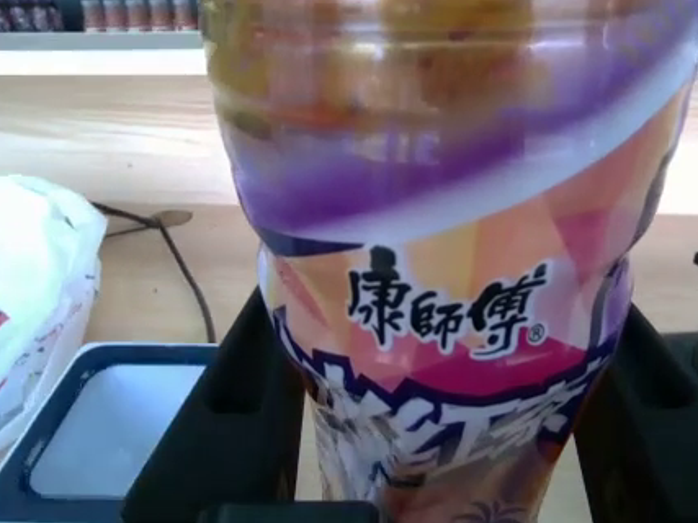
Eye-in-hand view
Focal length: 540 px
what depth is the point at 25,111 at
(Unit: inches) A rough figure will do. 23 inches
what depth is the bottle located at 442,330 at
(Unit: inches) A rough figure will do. 3 inches
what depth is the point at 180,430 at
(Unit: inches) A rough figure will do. 3 inches
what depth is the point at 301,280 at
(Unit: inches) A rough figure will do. 3 inches
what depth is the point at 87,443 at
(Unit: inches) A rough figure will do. 9 inches
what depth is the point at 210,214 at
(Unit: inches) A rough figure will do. 24 inches
